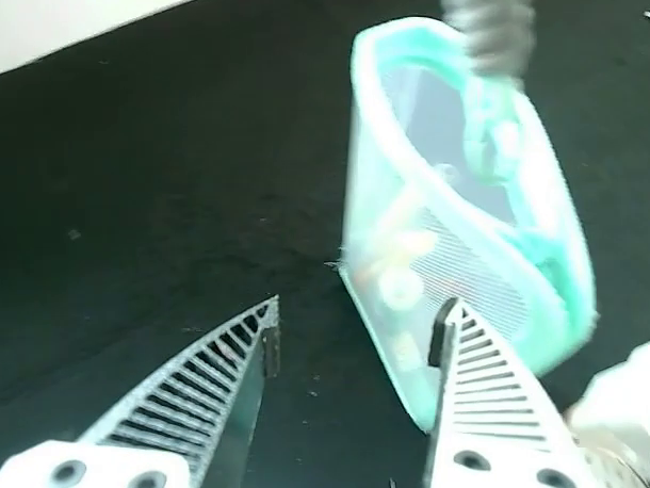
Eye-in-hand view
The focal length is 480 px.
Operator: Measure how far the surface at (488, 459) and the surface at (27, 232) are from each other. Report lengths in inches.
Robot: 13.9
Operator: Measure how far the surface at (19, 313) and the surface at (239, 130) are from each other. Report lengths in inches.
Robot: 7.8
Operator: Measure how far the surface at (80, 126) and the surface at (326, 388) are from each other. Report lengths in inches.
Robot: 10.6
